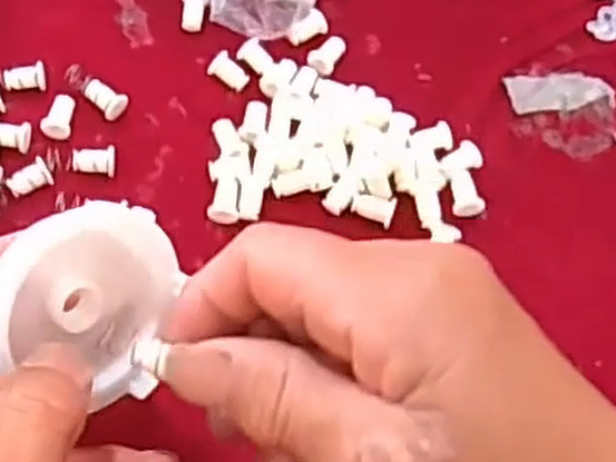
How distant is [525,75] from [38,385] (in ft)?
0.82

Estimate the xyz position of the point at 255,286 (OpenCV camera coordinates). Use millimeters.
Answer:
(-13, 13, 209)

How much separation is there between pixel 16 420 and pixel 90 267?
0.05 m

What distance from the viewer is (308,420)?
201 mm

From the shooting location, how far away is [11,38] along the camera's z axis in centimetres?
33.8

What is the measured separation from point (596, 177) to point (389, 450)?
0.20 metres

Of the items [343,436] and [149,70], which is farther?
[149,70]

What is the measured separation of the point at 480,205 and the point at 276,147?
8.0 cm

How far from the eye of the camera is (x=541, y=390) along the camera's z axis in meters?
0.20

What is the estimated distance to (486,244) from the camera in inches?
13.23

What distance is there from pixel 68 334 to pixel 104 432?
0.05 meters

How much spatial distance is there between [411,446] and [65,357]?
0.291 ft

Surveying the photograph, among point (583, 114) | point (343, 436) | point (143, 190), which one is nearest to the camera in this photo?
point (343, 436)

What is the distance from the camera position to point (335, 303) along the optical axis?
19.8 cm

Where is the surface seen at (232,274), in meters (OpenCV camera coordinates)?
(-0.019, 0.011, 0.214)

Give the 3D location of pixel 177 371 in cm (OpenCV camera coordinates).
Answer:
(-3.3, 3.4, 21.3)

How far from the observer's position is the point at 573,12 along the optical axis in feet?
1.28

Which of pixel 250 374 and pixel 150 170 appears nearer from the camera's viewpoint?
pixel 250 374

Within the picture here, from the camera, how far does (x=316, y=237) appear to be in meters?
0.21

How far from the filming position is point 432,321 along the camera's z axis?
0.19 m

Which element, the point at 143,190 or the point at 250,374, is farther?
the point at 143,190

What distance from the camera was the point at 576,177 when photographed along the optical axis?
35.4 cm

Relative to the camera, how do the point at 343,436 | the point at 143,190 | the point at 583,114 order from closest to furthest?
the point at 343,436 → the point at 143,190 → the point at 583,114
